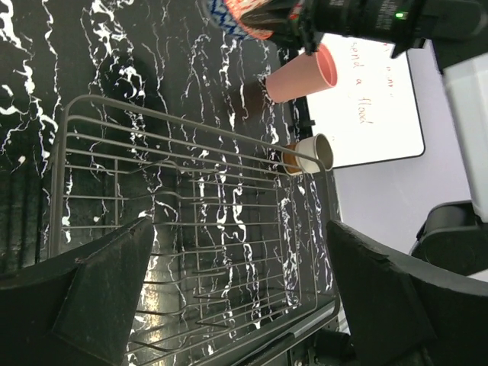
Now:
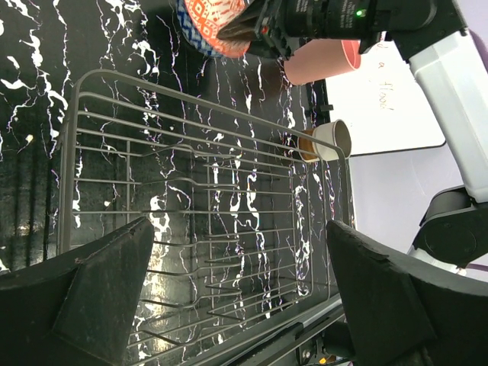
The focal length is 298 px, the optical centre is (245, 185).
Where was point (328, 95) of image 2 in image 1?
[309, 111]
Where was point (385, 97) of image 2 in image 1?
[364, 112]
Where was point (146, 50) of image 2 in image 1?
[132, 75]
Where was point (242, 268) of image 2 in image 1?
[230, 279]
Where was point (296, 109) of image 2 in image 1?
[280, 125]
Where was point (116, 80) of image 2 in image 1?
[104, 103]
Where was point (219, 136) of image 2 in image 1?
[205, 152]
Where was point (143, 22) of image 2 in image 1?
[129, 50]
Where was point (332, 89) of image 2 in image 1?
[313, 105]
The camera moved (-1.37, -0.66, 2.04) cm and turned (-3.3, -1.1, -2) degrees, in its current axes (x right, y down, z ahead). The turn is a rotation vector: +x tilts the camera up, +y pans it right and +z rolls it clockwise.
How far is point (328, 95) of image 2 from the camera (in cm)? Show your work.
Same point in image 1: (309, 111)
Lens distortion: small
Corrected for the turn = (309, 111) rotated by (3.3, 1.1, 2) degrees = (319, 95)
Disparity in x = 319 − 328 = -9 px, too small to triangulate
Estimated depth ≈ 66.8 cm
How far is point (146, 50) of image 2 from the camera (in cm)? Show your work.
Same point in image 1: (132, 75)
Lens distortion: small
Corrected for the turn = (132, 75) rotated by (3.3, 1.1, 2) degrees = (140, 52)
Disparity in x = 140 − 146 = -6 px, too small to triangulate
Estimated depth ≈ 36.2 cm
